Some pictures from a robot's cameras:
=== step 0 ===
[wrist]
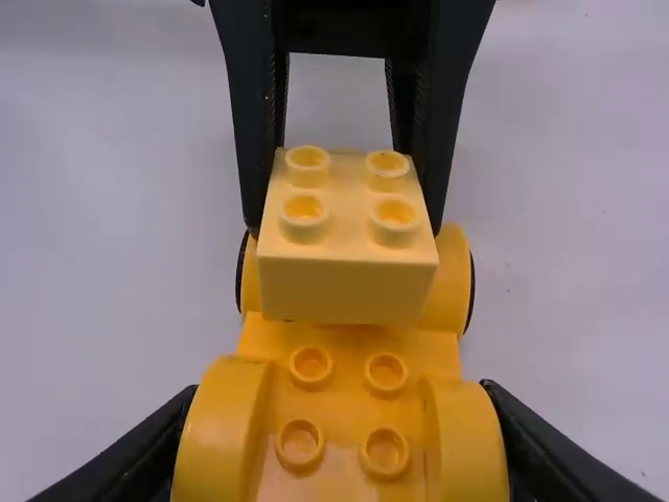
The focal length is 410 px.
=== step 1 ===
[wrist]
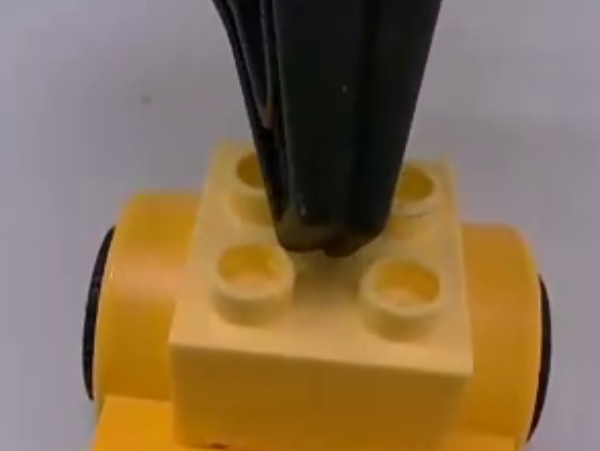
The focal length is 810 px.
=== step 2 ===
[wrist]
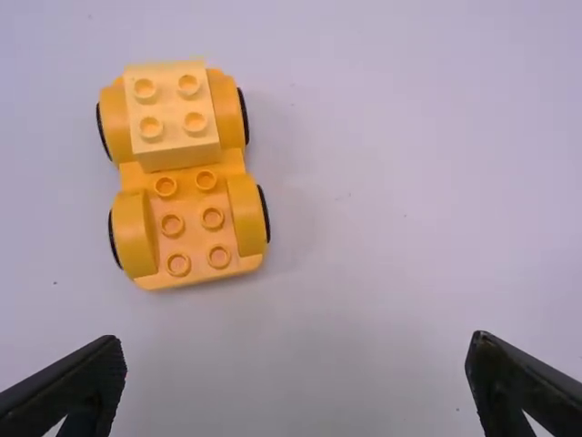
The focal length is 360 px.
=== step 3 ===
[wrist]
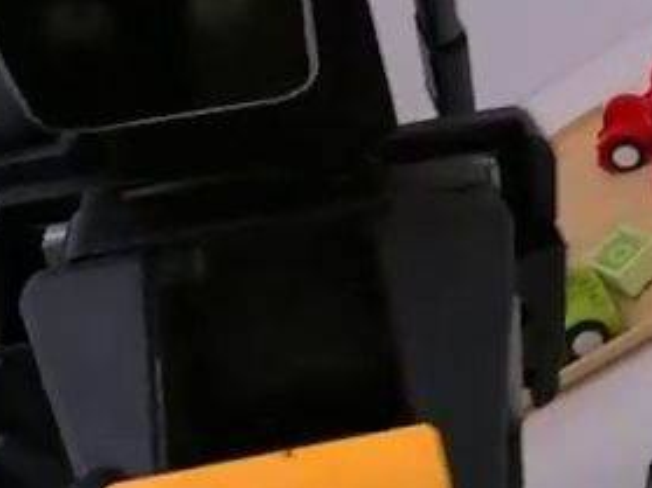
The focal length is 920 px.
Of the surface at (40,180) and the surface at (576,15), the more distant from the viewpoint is the surface at (576,15).
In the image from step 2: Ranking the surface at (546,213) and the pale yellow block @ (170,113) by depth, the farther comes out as the surface at (546,213).
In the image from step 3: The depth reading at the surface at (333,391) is 13 centimetres.
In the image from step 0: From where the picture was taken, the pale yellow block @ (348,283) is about 8 centimetres away.
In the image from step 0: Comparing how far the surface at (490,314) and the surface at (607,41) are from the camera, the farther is the surface at (607,41).
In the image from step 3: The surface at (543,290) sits 18 centimetres from the camera.
